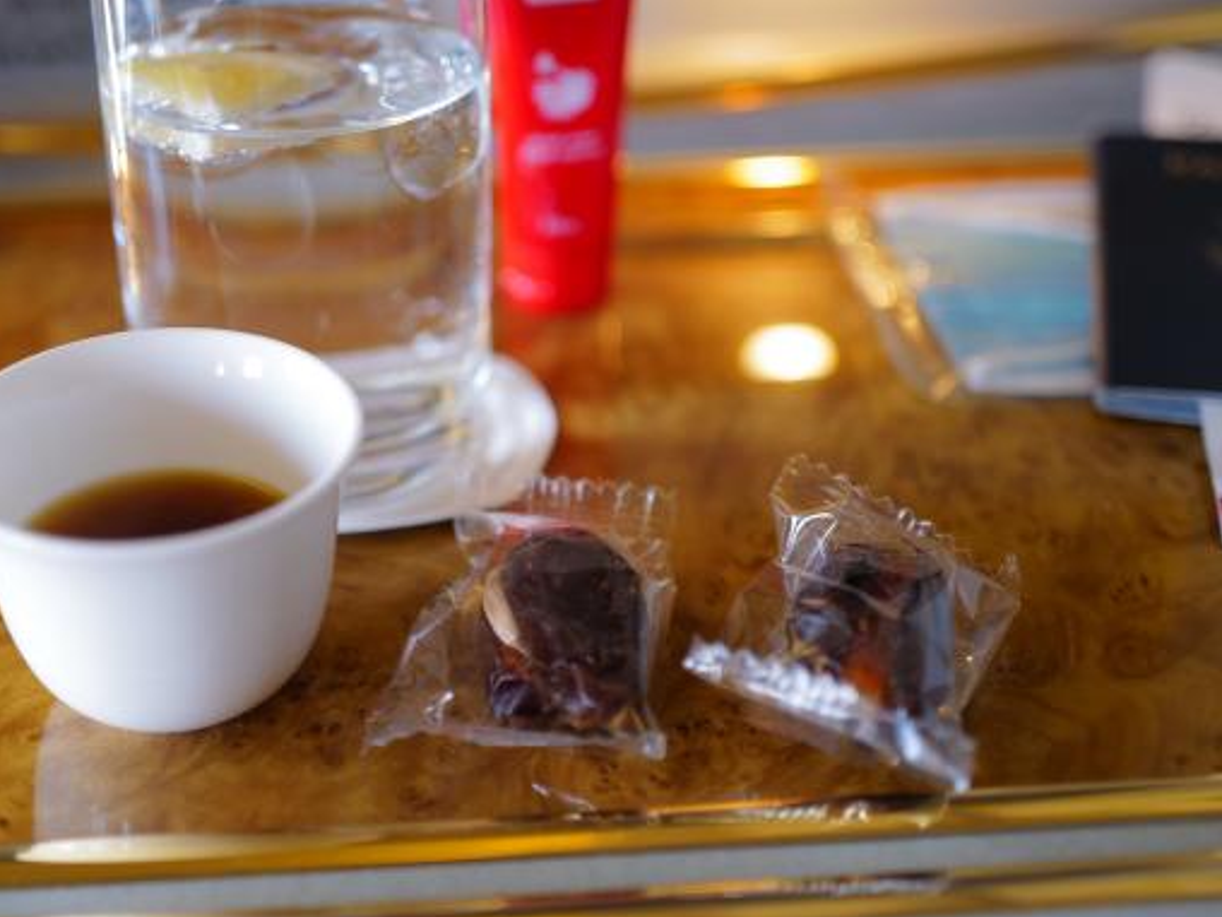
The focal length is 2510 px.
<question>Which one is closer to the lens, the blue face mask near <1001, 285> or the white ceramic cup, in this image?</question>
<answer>the white ceramic cup</answer>
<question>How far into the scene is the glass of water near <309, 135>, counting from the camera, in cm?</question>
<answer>43.3 centimeters</answer>
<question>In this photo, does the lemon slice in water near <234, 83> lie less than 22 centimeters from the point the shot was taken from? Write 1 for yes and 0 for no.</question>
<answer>0</answer>
